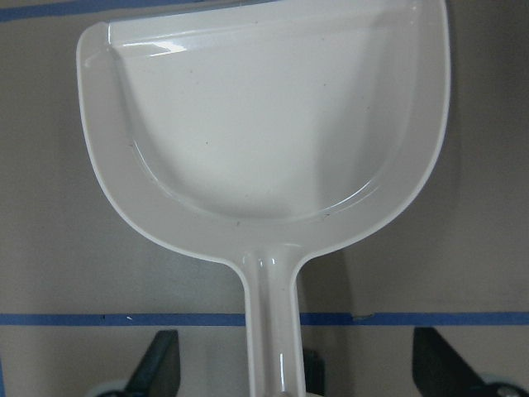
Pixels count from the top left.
need to line the fingers up with the handle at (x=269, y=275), which way, left or right? Reply in plain English.
Answer:
Left, judging by the image.
How far away along the pointing direction is the handle from the gripper fingertips? Use metres. Roughly is fine. Reply in plain English.
Answer:
About 0.06 m.
From the hand camera, give the handle's vertical offset from the gripper centerline. Use metres. Roughly is fine. Reply in plain English.
Answer:
Jog 0.01 m up.
